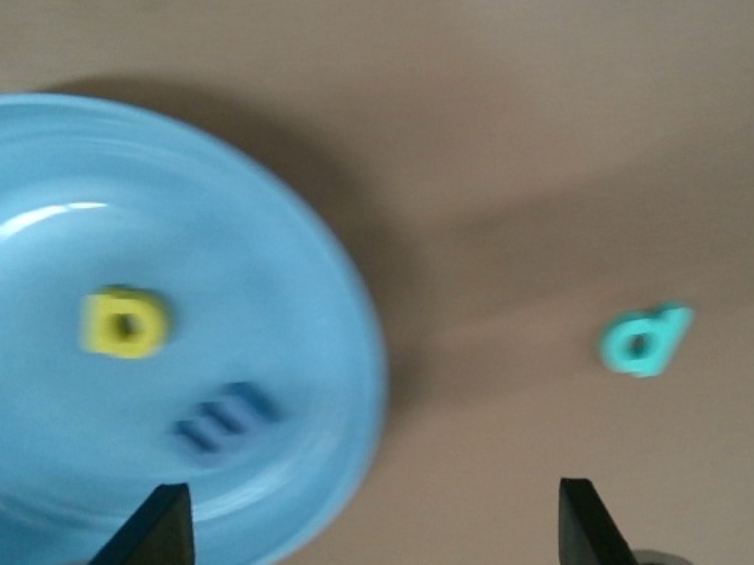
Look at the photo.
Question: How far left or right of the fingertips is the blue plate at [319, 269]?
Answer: left: 2.4cm

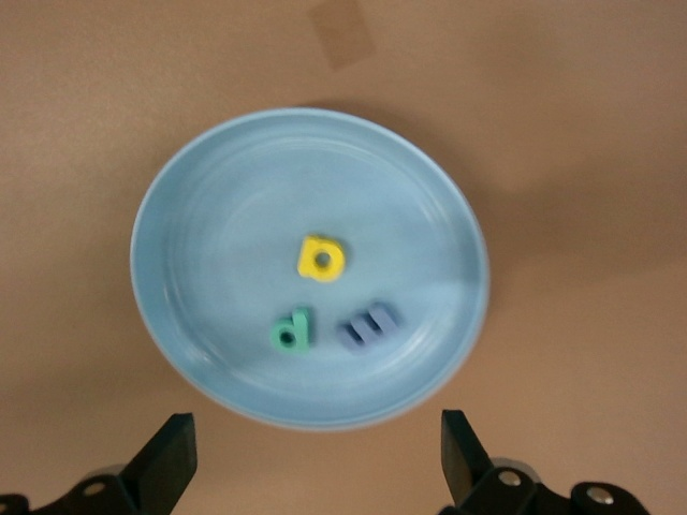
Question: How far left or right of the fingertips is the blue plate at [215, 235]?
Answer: left: 6.7cm

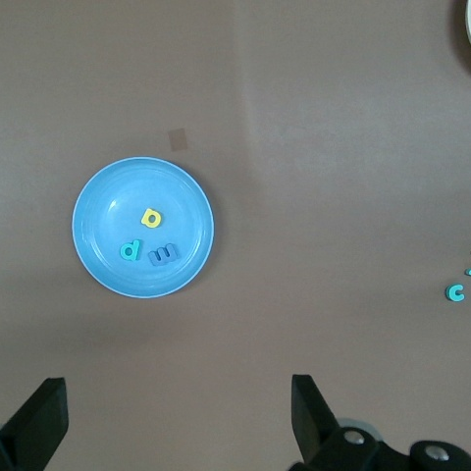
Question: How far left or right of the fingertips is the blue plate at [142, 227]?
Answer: left: 8.1cm

